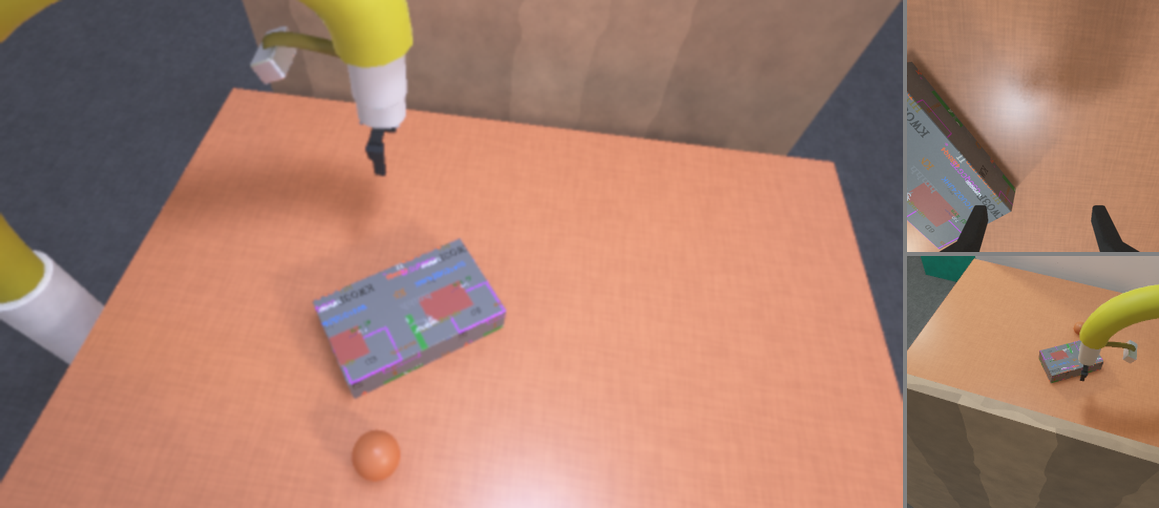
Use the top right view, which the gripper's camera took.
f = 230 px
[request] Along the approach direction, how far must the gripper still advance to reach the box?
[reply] Close to 11.0 cm.
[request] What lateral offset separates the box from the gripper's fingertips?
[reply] Probably 12.5 cm left.
